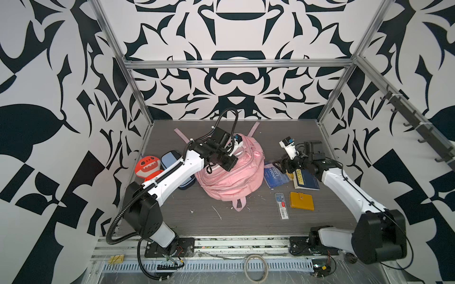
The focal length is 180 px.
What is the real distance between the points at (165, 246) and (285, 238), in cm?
50.1
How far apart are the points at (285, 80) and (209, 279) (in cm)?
104.7
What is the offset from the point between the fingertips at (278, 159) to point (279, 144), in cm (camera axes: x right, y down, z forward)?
-1.6, -7.6, -6.9
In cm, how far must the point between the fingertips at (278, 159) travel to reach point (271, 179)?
14.3
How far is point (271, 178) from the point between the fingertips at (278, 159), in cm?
14.4
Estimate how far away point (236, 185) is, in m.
0.764
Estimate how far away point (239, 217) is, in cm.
83.8
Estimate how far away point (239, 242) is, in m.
0.776
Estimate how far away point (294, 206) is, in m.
0.854
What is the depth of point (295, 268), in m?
0.711
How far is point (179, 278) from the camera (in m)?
0.688
